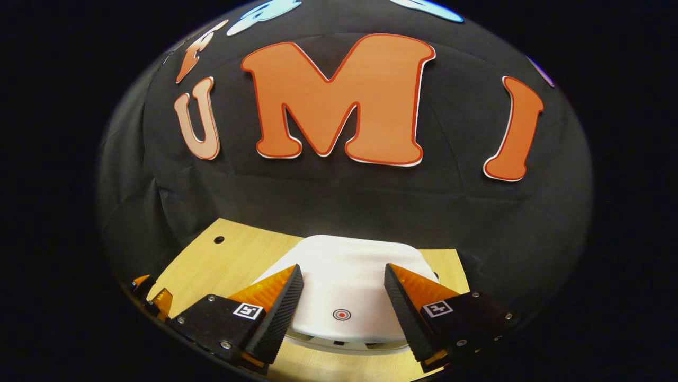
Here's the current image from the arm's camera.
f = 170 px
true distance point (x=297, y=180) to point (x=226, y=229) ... 20.1 inches
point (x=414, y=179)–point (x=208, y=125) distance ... 20.4 inches
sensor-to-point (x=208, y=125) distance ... 11.9 inches
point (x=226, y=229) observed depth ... 24.1 inches
